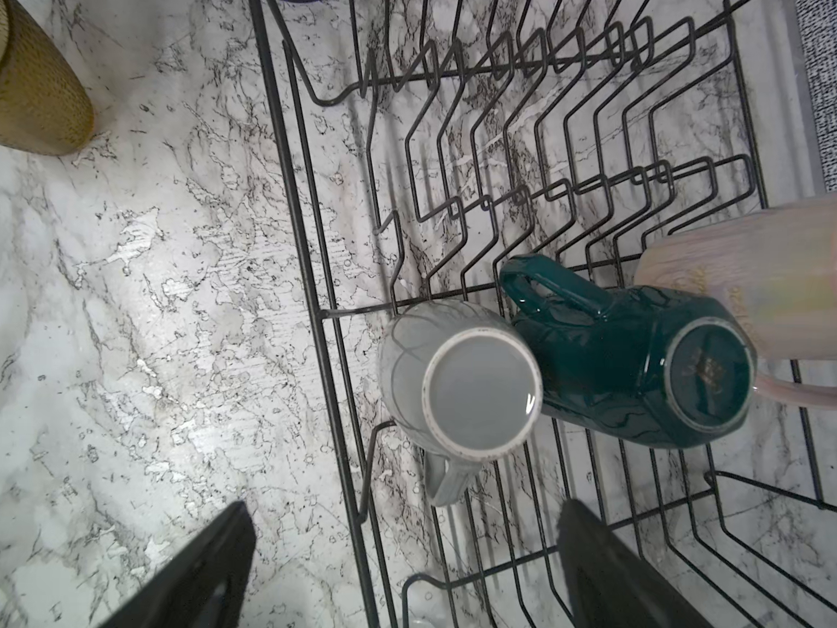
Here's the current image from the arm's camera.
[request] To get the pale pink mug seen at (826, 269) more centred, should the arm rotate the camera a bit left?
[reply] no
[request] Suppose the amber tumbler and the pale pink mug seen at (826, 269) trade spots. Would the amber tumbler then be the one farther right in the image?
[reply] yes
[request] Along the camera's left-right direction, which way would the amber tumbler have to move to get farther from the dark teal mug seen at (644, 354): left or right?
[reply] left
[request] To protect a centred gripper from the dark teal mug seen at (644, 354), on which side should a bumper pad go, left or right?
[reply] right
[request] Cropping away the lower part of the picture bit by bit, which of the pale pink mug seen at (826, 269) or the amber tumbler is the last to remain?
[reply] the amber tumbler
